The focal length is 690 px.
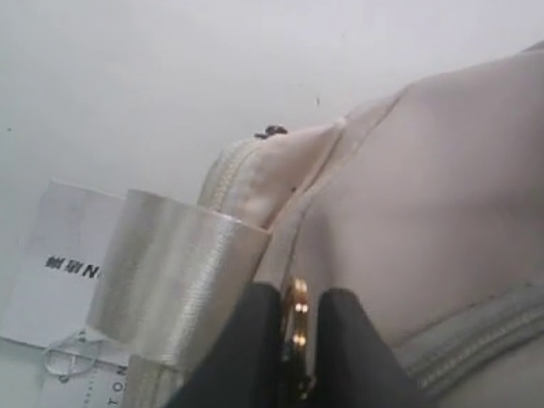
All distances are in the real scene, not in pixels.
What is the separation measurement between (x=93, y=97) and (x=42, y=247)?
2.73 inches

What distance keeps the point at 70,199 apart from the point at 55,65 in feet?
0.20

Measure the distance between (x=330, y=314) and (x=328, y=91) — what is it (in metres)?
0.22

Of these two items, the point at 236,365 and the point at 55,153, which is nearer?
the point at 236,365

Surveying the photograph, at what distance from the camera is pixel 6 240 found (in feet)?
0.98

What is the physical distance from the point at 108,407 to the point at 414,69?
0.20 m

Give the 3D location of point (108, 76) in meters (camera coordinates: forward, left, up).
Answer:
(0.314, 0.073, 0.058)

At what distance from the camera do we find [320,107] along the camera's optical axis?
0.32m

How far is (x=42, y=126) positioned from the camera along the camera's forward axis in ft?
1.01

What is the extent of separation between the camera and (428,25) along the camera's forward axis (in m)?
0.33

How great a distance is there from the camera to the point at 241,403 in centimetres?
8.2

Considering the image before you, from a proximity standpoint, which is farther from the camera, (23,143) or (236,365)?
(23,143)

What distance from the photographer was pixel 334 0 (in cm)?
32.8

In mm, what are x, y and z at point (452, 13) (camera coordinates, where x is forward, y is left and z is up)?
(329, -87, 92)

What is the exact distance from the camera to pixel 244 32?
0.32 m

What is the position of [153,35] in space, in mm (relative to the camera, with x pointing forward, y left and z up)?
(320, 55, 78)

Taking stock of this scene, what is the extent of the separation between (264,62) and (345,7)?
4.8 centimetres

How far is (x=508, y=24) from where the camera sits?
328 millimetres

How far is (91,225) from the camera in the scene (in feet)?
0.99

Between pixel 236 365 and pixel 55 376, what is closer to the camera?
pixel 236 365

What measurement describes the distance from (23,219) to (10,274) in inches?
0.91
